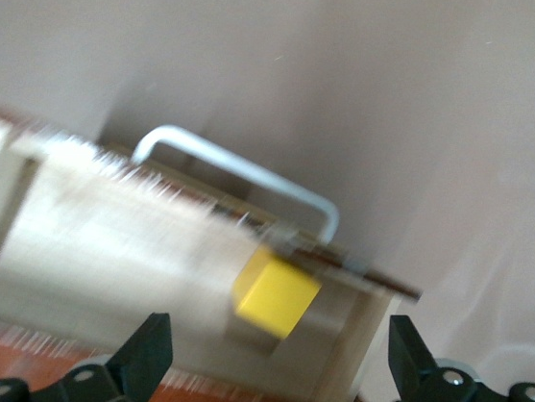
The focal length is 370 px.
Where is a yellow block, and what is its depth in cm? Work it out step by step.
Location: (274, 292)
Edges: (240, 274), (303, 313)
Apparent size = √((303 − 240)² + (313 − 274)²) = 74 px
Real size ≈ 6.1 cm
Depth = focal length × real size ÷ apparent size = 370 × 6.1 ÷ 74 = 30.5 cm
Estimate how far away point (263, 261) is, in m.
0.300
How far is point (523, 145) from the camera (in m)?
0.535
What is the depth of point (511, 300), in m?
0.579
